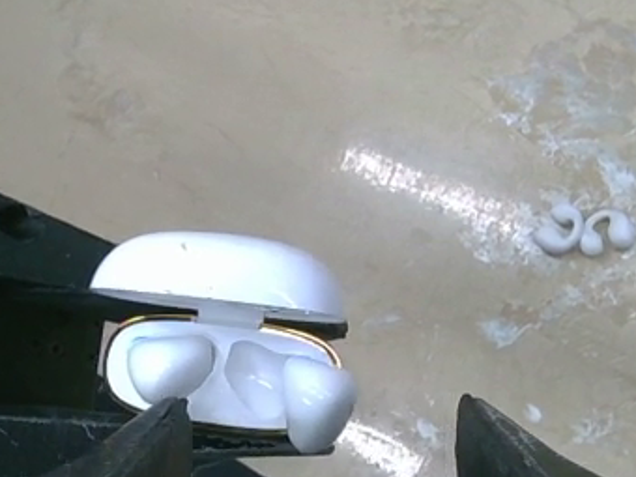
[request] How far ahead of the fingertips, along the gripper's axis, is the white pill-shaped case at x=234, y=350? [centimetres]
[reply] 1.3 cm.
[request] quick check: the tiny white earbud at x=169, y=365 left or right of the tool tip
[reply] Left.
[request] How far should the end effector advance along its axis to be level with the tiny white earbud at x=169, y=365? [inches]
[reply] 0.3 in.
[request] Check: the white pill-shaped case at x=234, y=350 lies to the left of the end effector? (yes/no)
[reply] Yes.
